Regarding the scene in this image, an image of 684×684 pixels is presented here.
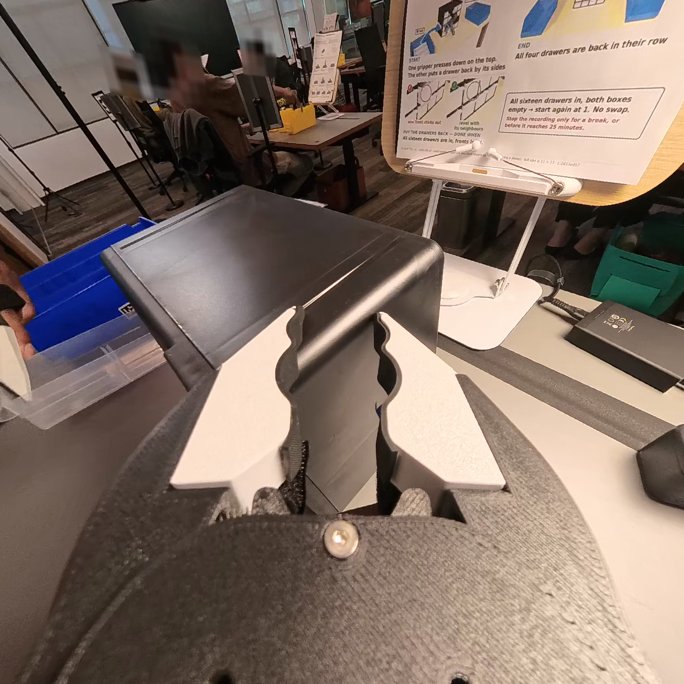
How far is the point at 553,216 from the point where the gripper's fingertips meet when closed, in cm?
255.3

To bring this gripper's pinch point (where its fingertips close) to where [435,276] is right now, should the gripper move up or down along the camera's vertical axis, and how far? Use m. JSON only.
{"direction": "up", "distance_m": 0.028}

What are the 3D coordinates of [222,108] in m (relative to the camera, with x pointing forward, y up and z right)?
(1.926, 1.565, -0.802)

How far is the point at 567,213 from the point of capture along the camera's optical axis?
164.7cm

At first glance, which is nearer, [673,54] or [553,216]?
[673,54]

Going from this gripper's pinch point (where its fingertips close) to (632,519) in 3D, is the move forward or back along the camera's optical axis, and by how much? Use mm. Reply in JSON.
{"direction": "forward", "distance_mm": 84}

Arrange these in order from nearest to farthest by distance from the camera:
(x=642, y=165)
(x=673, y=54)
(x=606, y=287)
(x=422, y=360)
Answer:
(x=422, y=360), (x=673, y=54), (x=642, y=165), (x=606, y=287)

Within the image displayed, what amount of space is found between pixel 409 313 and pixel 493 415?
10.8 centimetres

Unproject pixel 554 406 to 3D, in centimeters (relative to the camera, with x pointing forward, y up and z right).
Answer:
(31.0, -6.9, 22.9)

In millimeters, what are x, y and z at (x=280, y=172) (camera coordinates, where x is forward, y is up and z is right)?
(2216, 1308, -472)

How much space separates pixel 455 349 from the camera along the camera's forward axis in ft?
1.256

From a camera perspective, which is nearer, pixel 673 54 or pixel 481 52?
pixel 673 54

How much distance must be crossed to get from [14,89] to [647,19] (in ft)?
25.110

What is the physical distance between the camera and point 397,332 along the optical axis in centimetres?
11.6

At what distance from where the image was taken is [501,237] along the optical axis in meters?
1.987

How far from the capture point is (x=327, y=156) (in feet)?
13.233

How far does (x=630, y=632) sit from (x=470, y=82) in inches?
19.97

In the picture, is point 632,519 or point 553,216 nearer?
point 632,519

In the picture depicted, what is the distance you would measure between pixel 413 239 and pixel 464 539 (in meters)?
0.170

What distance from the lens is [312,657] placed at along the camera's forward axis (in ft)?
0.127

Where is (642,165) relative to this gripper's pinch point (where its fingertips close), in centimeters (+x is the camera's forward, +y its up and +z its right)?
(9.8, 14.0, 26.5)

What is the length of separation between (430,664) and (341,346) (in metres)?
0.117

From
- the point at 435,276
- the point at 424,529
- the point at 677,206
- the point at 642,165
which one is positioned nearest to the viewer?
the point at 424,529

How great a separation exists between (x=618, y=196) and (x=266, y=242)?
1.099 ft

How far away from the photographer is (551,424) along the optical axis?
0.298 meters

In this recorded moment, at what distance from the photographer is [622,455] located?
268 millimetres

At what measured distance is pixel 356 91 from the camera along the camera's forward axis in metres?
3.651
